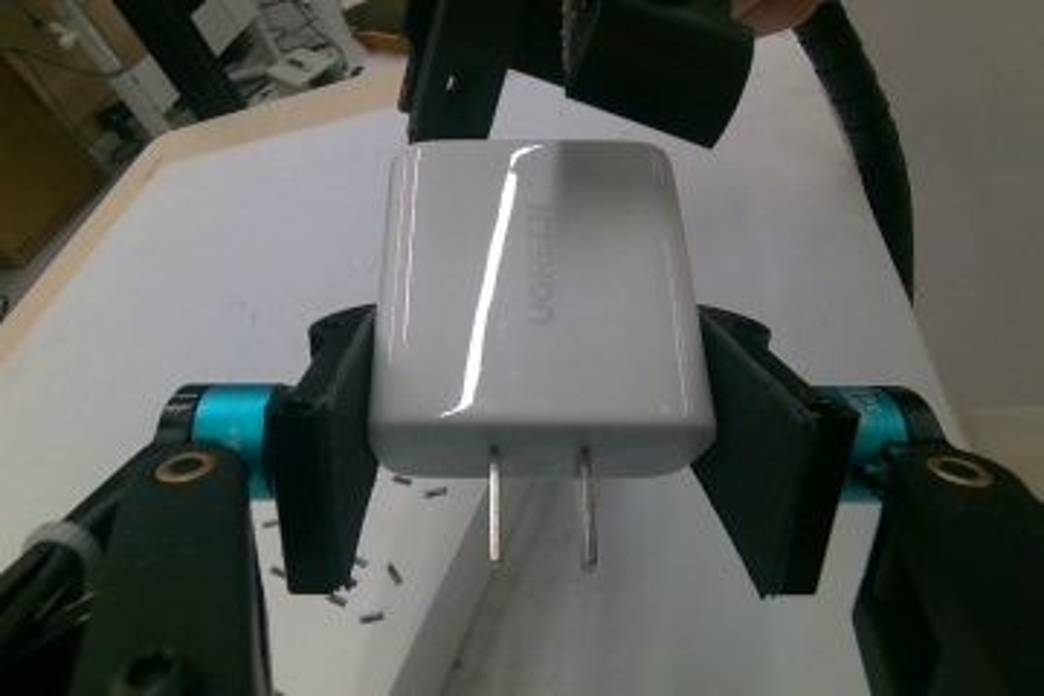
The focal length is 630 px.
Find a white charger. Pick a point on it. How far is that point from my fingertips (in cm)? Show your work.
Where the fingertips would meet: pixel (529, 389), depth ≈ 11.4 cm
White charger: pixel (540, 363), depth ≈ 7.5 cm
Forward = object depth − fingertip depth = 7.5 − 11.4 = -3.9 cm
Right of the fingertips ≈ -0.2 cm
Down from the fingertips ≈ -0.6 cm
Total distance = √(forward² + right² + down²) = √((-3.9)² + (-0.2)² + (-0.6)²) = 4.0 cm
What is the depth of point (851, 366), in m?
0.218
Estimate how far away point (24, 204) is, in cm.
214.6
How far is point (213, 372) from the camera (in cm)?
33.1
